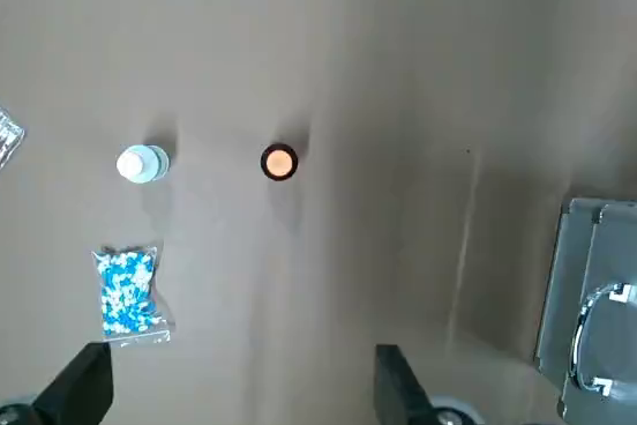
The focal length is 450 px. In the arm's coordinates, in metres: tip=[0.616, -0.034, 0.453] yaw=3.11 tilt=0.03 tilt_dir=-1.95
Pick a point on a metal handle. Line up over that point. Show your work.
Metal handle: pixel (617, 291)
Where the gripper would land: (265, 211)
Gap right in the image ≈ 0.339 m
Gap up in the image ≈ -0.056 m
Image right, in the arm's axes = (cos(yaw), sin(yaw)) = (cos(3.11), sin(3.11)) = (-1.000, 0.032)
Image up, in the arm's axes = (-sin(yaw), cos(yaw)) = (-0.032, -1.000)
Move = gap right × image right + gap up × image up = 0.339 × (-1.000, 0.032) + (-0.056) × (-0.032, -1.000) = (-0.337, 0.067) m
New position = tip + move = (0.616, -0.034) + (-0.337, 0.067) = (0.279, 0.033) m
Length of the move = √((-0.337)² + 0.067²) = 0.344 m
Already lined up (within 0.02 m)? 0.344 ≥ 0.02, so no
